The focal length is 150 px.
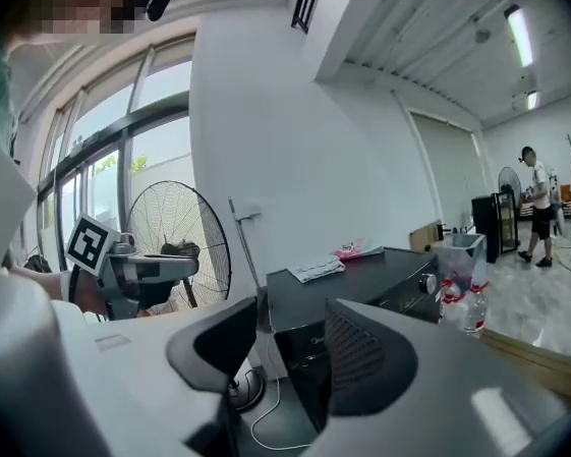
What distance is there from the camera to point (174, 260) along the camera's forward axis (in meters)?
0.159

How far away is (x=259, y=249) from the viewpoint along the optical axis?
1052mm

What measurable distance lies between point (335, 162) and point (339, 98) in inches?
29.32

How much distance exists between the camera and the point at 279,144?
1.078m

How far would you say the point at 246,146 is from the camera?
1.043m

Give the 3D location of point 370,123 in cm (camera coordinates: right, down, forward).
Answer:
(84.7, -103.8, 121.7)

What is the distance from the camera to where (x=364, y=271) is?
513 mm

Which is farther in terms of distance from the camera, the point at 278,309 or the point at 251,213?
the point at 251,213

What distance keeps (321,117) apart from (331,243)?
1079mm

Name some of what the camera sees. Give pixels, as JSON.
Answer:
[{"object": "round knob", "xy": [432, 284]}]

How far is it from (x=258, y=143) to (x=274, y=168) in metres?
0.241

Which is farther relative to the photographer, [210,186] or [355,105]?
[355,105]

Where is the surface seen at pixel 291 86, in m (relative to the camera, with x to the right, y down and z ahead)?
(0.050, -1.309, 1.097)

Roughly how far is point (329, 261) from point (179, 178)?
4.854ft

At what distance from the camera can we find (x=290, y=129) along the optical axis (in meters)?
1.092

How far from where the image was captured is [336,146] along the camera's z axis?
1148 mm

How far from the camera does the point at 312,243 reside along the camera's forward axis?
3.643 ft

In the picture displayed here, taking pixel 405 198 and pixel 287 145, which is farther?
pixel 405 198
